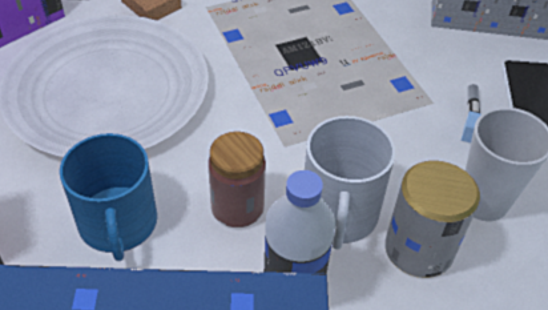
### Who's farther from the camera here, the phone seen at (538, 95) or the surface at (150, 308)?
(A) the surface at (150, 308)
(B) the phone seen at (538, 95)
(B)

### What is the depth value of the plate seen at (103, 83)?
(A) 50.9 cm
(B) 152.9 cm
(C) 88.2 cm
(C)

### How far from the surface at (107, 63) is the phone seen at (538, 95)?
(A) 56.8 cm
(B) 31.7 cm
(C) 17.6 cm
(A)

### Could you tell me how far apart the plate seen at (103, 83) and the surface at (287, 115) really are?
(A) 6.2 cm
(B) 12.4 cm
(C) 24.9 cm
(C)

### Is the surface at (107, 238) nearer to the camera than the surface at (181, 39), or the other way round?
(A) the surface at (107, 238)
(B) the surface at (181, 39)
(A)

